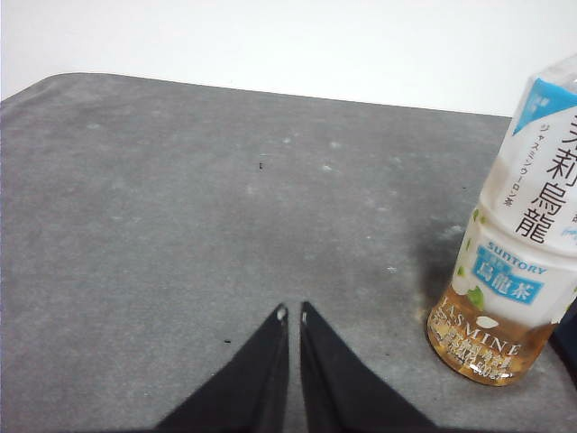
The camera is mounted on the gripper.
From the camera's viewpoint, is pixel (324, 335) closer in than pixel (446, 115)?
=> yes
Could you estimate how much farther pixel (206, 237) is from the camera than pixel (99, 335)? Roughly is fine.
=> 91 millimeters
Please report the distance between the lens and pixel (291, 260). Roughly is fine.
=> 331 millimeters
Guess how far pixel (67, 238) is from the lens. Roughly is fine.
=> 323 millimeters
